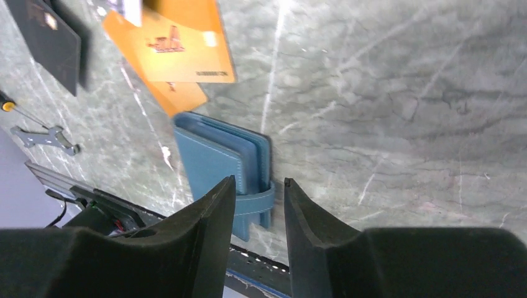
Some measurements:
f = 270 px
Is it a move to the right to line the TCP up with the black card marked VIP at x=51, y=40?
(1) No
(2) Yes
(1) No
The card holder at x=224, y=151, left or right of the fingertips, and how much?
(1) left 2 cm
(2) right 2 cm
(1) left 2 cm
How far should I advance the hand so its fingertips are level with the black card marked VIP at x=51, y=40?
(1) 13 cm
(2) 8 cm
(1) 13 cm
